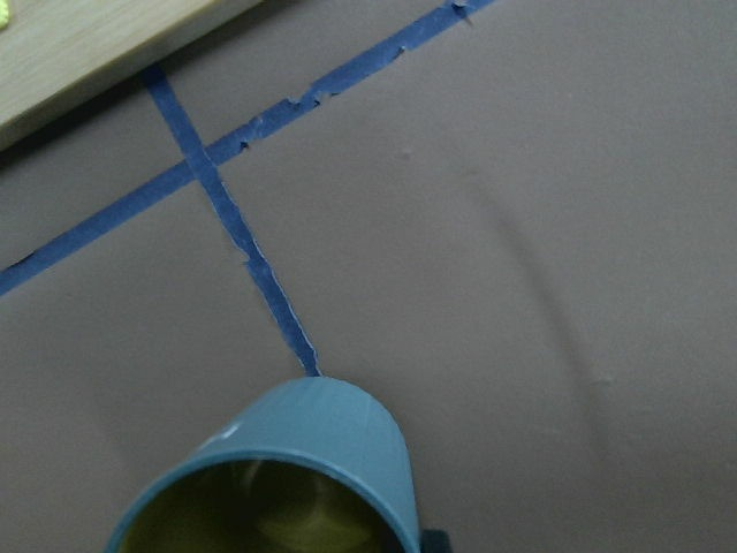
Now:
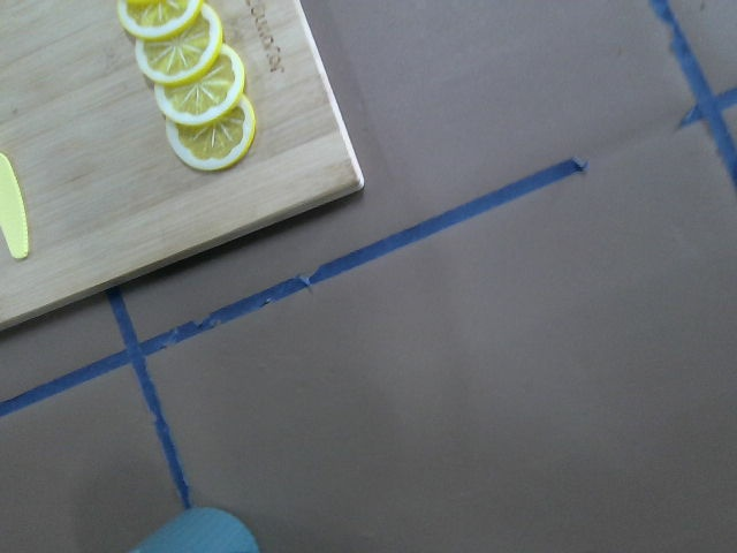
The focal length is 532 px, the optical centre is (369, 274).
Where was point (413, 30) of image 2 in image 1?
out of view
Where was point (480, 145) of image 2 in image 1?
out of view
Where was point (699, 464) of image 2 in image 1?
out of view
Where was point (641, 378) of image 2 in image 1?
out of view
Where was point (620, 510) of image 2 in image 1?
out of view
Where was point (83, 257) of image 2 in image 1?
out of view
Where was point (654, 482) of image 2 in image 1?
out of view
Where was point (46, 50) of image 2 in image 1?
out of view
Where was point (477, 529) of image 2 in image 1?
out of view
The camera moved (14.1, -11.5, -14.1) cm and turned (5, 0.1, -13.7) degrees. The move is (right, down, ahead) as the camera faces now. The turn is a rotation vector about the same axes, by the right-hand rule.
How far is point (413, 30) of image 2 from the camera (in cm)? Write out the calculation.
In image 1: out of view, so can't triangulate
Estimated depth ≈ 37.1 cm
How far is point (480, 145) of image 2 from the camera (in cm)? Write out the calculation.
In image 1: out of view, so can't triangulate
Estimated depth ≈ 36.0 cm
